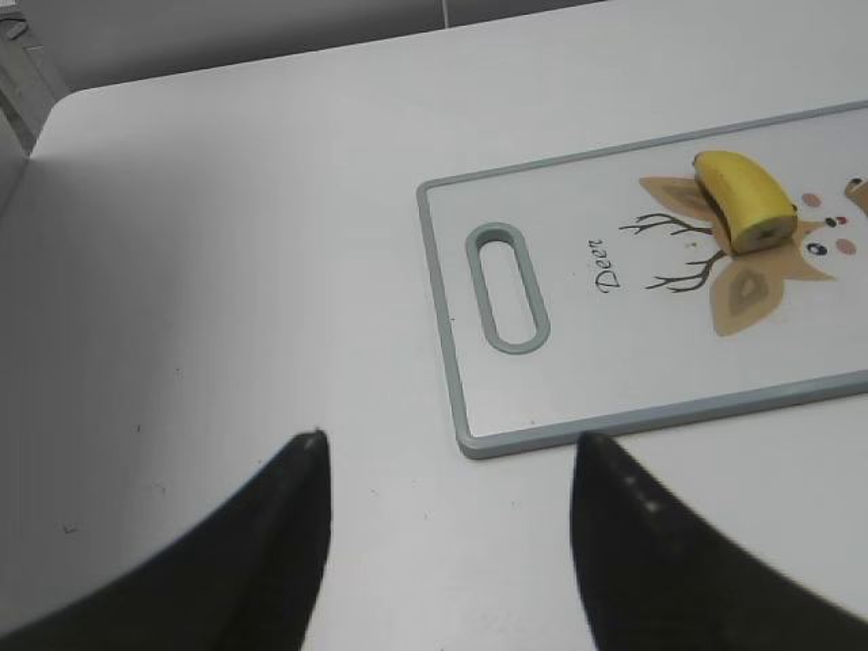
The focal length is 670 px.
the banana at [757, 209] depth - 39 cm
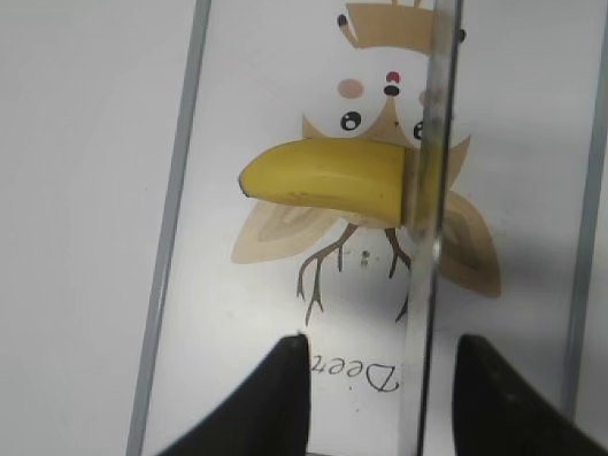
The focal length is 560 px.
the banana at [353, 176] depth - 26 cm
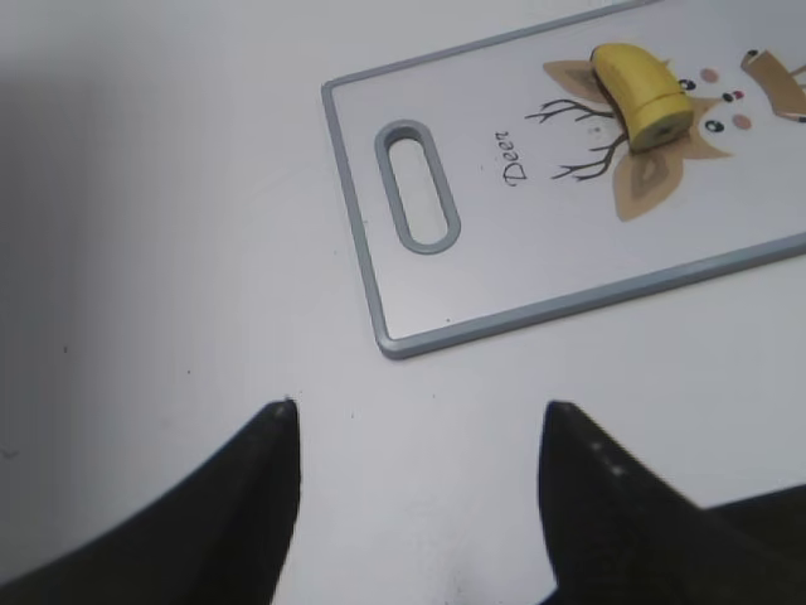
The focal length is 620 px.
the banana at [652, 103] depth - 37 cm
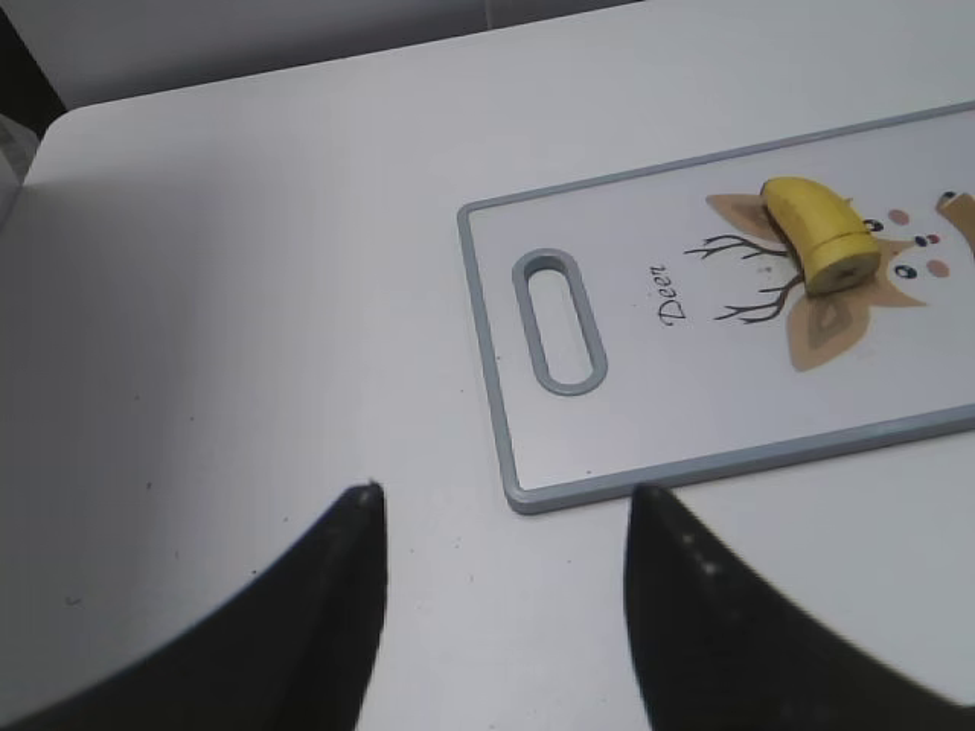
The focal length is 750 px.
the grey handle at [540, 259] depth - 45 cm
